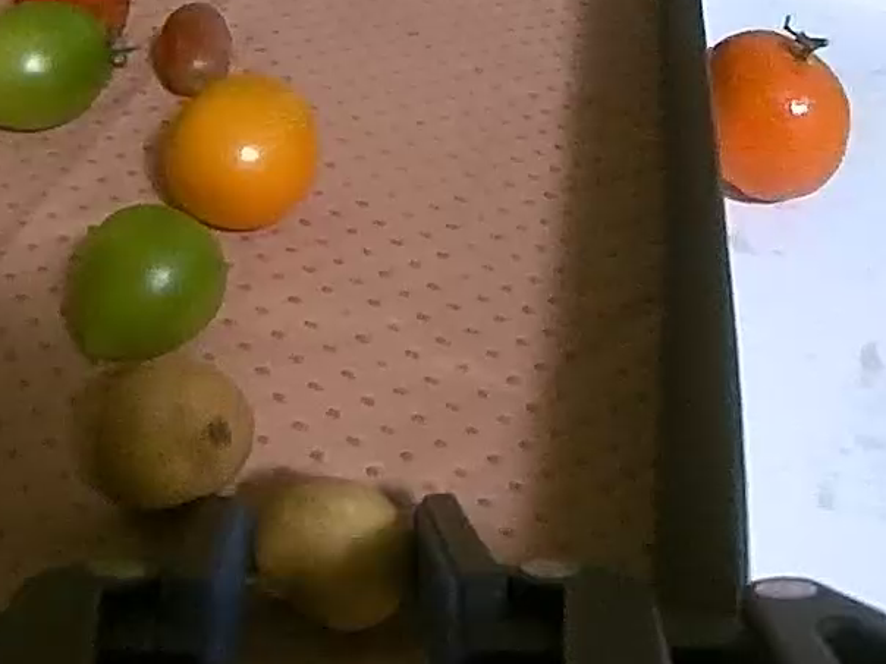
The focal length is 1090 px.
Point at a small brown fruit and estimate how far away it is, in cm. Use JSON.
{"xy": [329, 560], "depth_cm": 14.2}
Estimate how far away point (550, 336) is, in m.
0.211
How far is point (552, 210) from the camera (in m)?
0.240
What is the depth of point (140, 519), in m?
0.171
